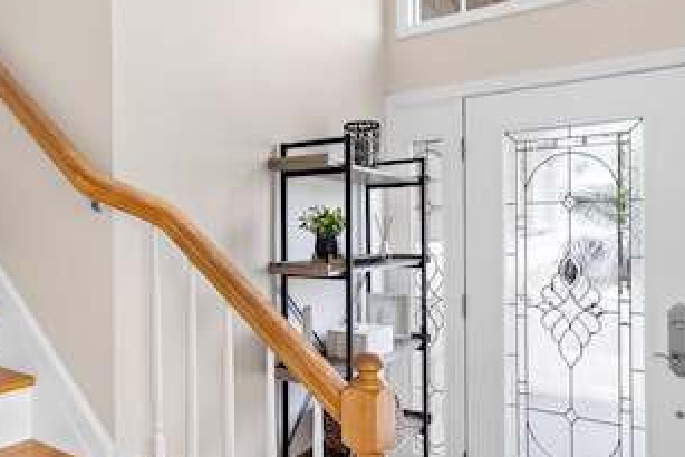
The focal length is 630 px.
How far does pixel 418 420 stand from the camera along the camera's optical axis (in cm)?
281

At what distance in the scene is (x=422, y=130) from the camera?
3187mm

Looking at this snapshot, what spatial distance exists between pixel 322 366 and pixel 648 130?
6.54ft

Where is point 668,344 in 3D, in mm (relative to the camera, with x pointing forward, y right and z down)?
(2609, 1277, 462)

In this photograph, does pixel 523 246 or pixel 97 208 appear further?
pixel 523 246

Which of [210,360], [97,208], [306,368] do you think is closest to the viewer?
[306,368]

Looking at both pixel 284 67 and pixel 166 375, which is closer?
pixel 166 375

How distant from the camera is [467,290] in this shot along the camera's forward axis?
9.94 ft

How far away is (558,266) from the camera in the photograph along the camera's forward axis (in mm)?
2848

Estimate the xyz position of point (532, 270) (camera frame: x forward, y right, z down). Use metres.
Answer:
(2.91, 0.84, 0.19)

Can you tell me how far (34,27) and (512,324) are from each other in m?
2.29

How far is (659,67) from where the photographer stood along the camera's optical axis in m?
2.64

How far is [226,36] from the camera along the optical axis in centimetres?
213

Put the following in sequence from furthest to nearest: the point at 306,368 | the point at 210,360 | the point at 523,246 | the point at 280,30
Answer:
the point at 523,246
the point at 280,30
the point at 210,360
the point at 306,368

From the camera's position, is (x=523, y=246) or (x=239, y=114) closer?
(x=239, y=114)

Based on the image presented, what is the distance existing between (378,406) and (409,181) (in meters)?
1.69

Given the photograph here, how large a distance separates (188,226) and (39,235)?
0.64 metres

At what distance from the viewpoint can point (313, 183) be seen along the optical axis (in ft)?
8.71

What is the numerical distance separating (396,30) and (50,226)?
83.5 inches

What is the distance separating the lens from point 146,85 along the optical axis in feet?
5.89

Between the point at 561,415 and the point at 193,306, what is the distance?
1.98 metres

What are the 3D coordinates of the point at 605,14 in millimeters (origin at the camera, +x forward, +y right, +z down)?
(2748, 1088, -897)

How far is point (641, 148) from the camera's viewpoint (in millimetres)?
2682
